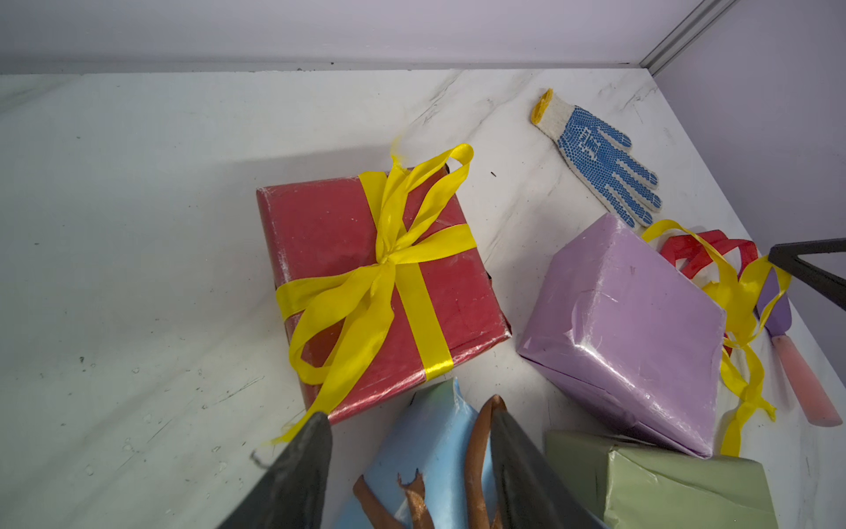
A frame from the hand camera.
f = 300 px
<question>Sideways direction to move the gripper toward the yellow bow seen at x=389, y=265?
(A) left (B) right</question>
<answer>A</answer>
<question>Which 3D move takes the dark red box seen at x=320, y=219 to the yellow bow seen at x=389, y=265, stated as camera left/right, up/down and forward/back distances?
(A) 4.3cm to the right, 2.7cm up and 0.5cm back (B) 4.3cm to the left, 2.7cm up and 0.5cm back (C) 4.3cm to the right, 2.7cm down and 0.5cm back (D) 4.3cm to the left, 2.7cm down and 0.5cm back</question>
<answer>C</answer>
